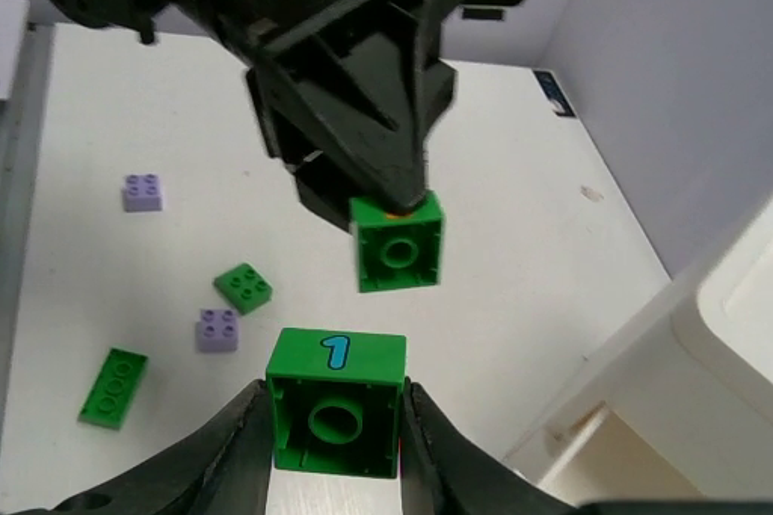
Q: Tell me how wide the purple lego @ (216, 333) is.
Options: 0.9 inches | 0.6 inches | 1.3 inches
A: 1.3 inches
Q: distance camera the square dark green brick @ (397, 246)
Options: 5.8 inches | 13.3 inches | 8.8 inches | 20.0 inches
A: 8.8 inches
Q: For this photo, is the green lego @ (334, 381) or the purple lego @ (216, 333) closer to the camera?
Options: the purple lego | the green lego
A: the green lego
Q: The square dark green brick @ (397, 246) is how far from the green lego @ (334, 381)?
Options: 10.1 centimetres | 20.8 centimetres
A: 10.1 centimetres
